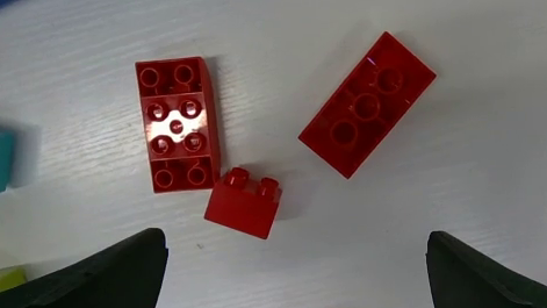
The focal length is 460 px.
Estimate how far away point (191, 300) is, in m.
0.254
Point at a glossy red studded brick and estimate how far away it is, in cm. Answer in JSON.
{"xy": [390, 78], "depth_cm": 21.2}
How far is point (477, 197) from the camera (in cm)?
24.3
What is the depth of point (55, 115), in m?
0.235
